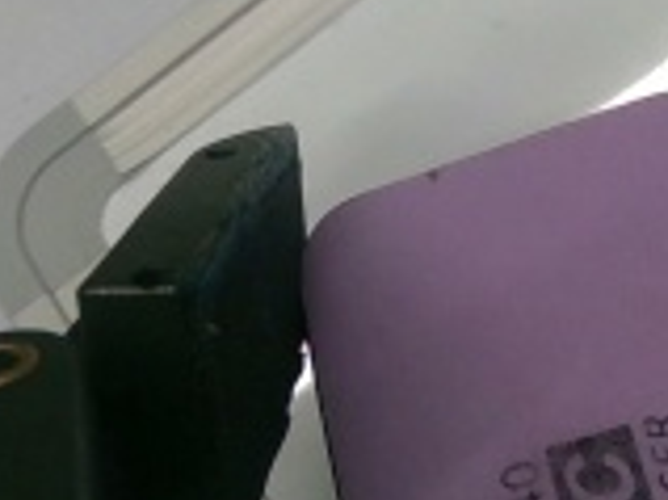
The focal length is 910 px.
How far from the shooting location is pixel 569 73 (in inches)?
4.99

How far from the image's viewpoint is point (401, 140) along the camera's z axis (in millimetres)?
132

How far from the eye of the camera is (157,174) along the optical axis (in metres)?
0.14

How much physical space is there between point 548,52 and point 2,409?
0.09m

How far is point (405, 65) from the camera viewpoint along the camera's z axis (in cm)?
13.6

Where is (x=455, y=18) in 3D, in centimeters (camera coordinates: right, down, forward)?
(1.9, -3.5, 13.5)

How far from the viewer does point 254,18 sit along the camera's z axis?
0.477ft

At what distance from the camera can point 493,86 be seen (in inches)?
5.12

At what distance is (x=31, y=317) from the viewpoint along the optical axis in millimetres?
141

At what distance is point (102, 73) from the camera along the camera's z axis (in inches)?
5.89

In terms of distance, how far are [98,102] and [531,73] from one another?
67 millimetres

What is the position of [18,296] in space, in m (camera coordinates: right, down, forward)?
(-0.045, 0.007, 0.142)

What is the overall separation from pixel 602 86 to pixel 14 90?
0.335ft

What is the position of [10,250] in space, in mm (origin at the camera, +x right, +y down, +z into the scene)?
(-47, 0, 145)

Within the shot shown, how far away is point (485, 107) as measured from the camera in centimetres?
13.0
